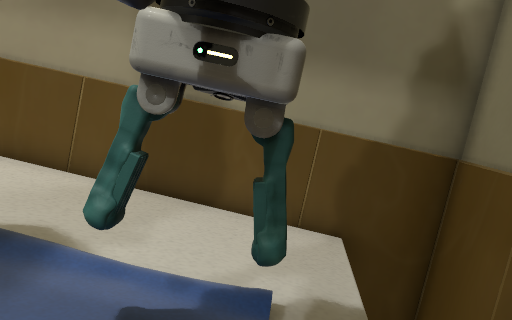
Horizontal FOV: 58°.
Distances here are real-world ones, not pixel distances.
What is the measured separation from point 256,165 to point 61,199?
22.5 cm

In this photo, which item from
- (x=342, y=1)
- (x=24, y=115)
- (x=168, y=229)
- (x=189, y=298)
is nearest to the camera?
(x=189, y=298)

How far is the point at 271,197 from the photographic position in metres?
0.211

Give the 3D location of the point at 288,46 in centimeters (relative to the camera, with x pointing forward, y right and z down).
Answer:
(18.9, 1.3, -4.7)

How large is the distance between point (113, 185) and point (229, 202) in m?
0.365

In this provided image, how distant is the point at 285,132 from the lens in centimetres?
20.9

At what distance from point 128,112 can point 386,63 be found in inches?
16.01

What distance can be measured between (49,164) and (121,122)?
435 mm

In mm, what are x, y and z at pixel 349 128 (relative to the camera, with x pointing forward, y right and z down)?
(555, 113, -38)

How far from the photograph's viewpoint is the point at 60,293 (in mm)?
253

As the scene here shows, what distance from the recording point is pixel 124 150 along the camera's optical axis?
0.211 meters

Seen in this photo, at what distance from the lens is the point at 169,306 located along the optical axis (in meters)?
0.266

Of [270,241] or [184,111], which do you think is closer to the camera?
[270,241]

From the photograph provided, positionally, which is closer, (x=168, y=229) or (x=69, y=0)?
(x=168, y=229)

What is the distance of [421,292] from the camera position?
56.1cm

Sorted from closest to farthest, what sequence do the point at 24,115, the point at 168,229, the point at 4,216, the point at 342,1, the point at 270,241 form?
1. the point at 270,241
2. the point at 4,216
3. the point at 168,229
4. the point at 342,1
5. the point at 24,115

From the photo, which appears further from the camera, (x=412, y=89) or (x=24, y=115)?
(x=24, y=115)

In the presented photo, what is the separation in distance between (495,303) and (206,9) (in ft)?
1.140

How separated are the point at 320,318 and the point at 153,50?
218 mm

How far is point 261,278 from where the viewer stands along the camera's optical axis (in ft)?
1.206

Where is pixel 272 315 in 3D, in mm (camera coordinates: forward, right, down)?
(305, 11, 104)

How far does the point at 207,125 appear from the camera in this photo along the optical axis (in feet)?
1.866

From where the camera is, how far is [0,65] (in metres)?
0.589
